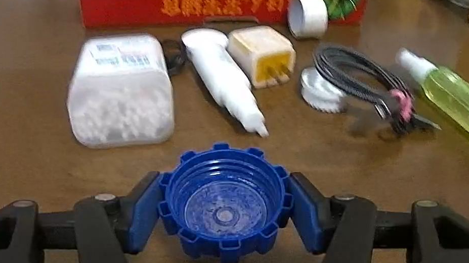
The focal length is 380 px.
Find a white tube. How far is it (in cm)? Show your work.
Position in the image: (223, 80)
Edge pixels: (209, 92), (245, 74)
Apparent size = √((245 - 209)² + (92 - 74)²) = 40 px
Real size ≈ 2.9 cm
Depth = focal length · real size / apparent size = 380 · 2.9 / 40 = 27.6 cm
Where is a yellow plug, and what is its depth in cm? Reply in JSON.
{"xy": [261, 53], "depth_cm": 29.1}
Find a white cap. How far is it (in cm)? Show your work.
Position in the image: (320, 92)
Edge pixels: (300, 77), (341, 111)
Apparent size = √((341 - 300)² + (111 - 77)²) = 53 px
Real size ≈ 4.1 cm
Depth = focal length · real size / apparent size = 380 · 4.1 / 53 = 29.4 cm
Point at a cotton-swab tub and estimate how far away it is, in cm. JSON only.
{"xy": [120, 95], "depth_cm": 22.7}
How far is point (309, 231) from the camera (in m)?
0.109
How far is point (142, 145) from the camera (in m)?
0.240
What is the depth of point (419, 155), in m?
0.242
